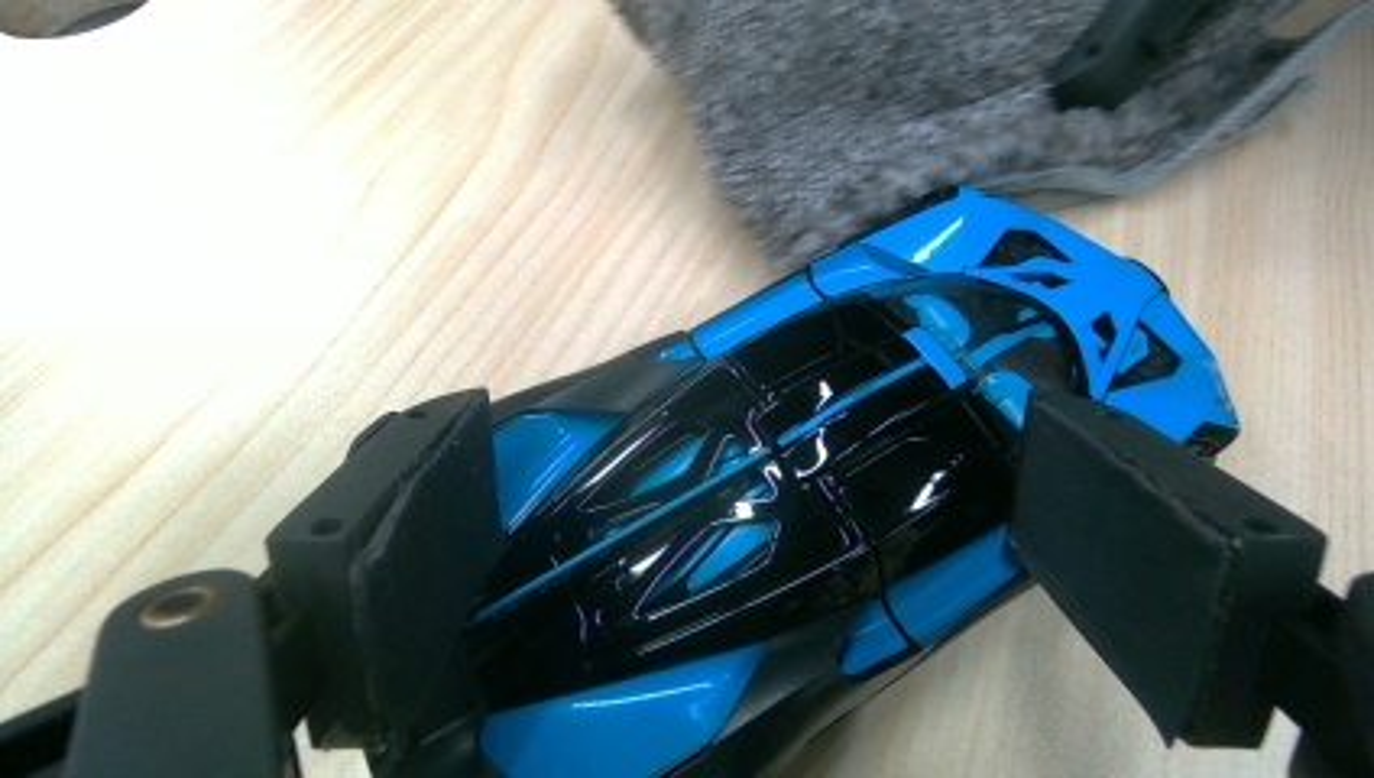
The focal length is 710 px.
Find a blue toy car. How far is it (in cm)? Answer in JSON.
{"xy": [756, 478], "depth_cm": 8.7}
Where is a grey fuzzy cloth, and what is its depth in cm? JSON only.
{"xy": [870, 102], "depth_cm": 14.4}
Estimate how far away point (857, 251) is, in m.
0.127
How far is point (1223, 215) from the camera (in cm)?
16.6
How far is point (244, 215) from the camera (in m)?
0.167
